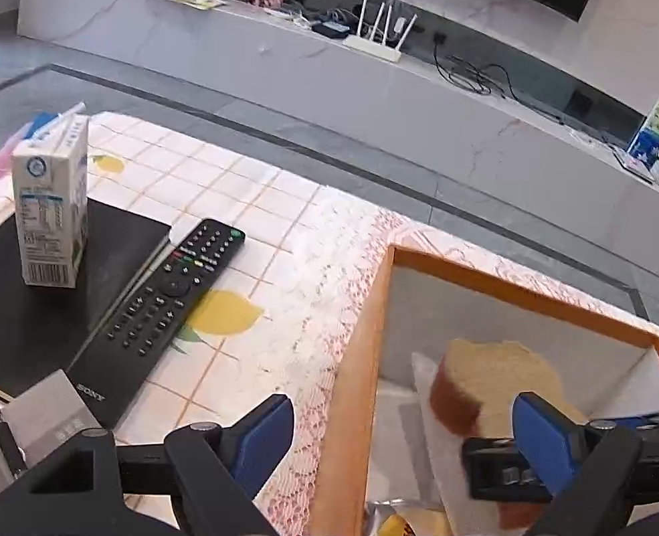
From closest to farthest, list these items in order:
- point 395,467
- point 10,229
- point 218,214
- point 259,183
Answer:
point 395,467 → point 10,229 → point 218,214 → point 259,183

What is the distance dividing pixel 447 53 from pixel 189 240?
1.556 metres

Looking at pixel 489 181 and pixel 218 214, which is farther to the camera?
pixel 489 181

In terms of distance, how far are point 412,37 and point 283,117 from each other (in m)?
0.545

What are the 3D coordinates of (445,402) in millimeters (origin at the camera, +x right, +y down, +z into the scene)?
(64, 76, 270)

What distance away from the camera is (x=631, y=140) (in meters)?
1.626

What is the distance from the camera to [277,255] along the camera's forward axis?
0.448 meters

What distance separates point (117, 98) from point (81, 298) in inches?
56.03

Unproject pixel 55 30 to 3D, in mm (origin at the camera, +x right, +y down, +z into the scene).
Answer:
(-1198, -998, 1727)

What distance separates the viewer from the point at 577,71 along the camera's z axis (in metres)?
1.553

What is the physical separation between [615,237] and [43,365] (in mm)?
1791

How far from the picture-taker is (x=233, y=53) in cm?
162.6

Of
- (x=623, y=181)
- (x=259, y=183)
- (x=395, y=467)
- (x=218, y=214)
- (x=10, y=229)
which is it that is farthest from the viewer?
(x=623, y=181)

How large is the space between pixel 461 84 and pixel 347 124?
40.8 cm

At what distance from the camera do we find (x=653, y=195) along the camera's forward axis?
57.80 inches

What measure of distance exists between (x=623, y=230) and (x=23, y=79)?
2248 millimetres

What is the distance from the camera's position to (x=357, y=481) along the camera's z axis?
0.173 metres

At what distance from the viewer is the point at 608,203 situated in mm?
1541

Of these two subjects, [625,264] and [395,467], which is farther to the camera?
[625,264]

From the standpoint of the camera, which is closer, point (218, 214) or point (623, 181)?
point (218, 214)

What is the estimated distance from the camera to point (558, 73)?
1.586m

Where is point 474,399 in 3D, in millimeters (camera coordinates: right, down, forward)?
(76, 70, 253)

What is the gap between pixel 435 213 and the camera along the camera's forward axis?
4.770 ft
